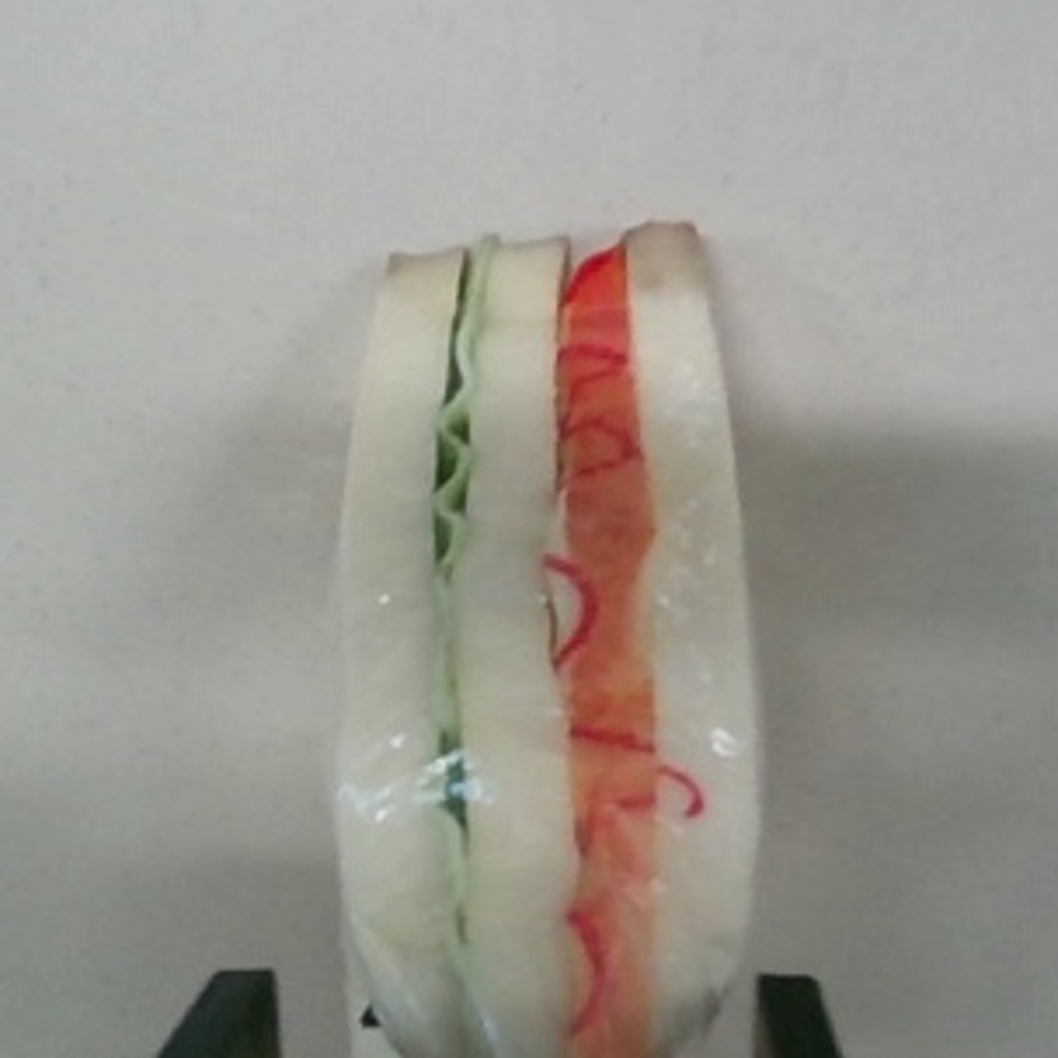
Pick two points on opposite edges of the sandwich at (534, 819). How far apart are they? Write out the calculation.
Physical size ≈ 4.7 cm
Edge pixels: (335, 819), (760, 819)
Size in pixels = 760 - 335 = 425 px
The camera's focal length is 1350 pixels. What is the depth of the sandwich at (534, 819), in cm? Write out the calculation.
Distance = focal length × physical size / size in pixels = 1350 × 4.7 / 425 = 14.9 cm
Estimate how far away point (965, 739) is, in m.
0.23
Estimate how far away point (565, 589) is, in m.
0.16
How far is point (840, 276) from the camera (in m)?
0.20
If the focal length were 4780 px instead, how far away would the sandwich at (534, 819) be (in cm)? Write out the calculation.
Distance = focal length × physical size / size in pixels = 4780 × 4.7 / 425 = 52.9 cm
